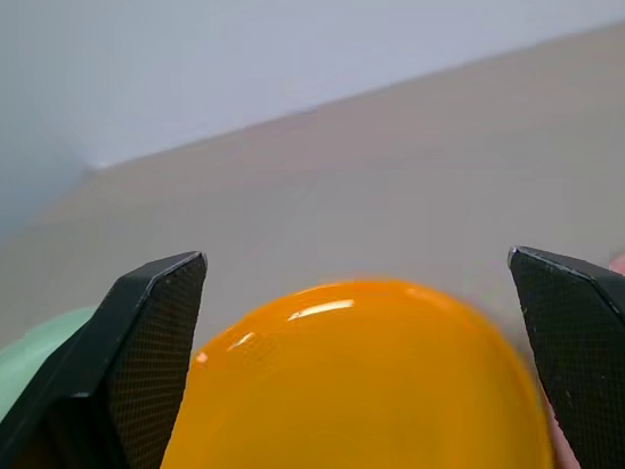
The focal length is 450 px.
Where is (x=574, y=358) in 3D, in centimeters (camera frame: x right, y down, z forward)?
(4.5, 2.1, 7.6)

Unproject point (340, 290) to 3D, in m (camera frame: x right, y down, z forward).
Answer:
(0.017, 0.034, 0.277)

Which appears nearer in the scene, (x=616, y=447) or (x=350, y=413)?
(x=616, y=447)

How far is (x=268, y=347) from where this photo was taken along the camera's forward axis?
10.63 inches

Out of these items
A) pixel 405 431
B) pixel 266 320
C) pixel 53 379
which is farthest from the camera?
pixel 266 320

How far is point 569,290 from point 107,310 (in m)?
0.077

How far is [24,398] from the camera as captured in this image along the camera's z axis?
0.057 metres

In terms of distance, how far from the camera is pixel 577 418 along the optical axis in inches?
2.96

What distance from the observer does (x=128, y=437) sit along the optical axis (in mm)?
63

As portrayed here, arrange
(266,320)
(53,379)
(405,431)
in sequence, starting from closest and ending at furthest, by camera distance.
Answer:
(53,379), (405,431), (266,320)

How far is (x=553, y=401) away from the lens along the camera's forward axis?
0.272 feet

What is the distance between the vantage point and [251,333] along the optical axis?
27.7 centimetres

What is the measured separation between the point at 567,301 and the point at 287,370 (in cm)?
19.6

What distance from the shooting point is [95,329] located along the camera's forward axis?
0.213 ft

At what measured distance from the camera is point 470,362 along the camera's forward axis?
0.207 m

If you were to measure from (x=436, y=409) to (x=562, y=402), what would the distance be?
0.133 m

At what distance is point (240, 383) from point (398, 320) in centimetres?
9.7

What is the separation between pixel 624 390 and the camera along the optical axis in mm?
65

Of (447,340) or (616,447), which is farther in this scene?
(447,340)

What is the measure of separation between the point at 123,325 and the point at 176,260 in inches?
1.10

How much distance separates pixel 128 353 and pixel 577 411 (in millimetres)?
73

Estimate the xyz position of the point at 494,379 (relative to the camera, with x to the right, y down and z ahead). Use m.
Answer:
(0.079, 0.063, 0.194)

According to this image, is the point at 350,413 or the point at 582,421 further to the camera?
the point at 350,413
